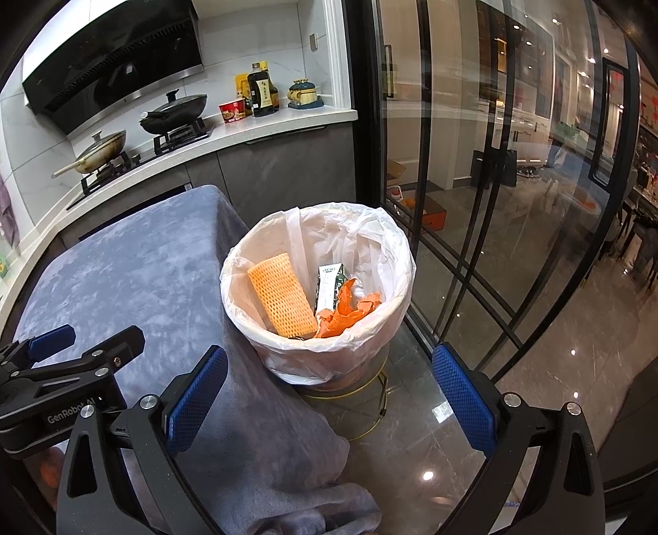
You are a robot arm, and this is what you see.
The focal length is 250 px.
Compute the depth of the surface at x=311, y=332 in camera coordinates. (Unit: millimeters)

380 mm

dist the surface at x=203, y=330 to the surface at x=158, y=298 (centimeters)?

10.6 cm

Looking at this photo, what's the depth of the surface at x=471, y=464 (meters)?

0.623 m

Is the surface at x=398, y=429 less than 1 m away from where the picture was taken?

Yes

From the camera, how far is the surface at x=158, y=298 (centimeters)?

29.3 cm

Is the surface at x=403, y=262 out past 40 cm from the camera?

No

